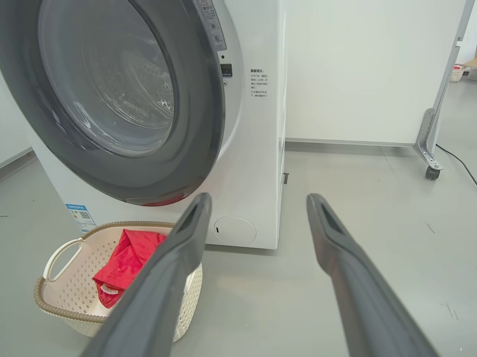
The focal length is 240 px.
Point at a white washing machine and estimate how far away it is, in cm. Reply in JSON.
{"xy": [146, 78], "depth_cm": 44.5}
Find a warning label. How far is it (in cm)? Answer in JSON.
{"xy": [78, 209], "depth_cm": 60.9}
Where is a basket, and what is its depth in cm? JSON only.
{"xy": [64, 294], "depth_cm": 43.5}
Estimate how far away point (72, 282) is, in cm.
45.9
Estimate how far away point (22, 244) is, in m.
0.670
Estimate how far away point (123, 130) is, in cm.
50.4
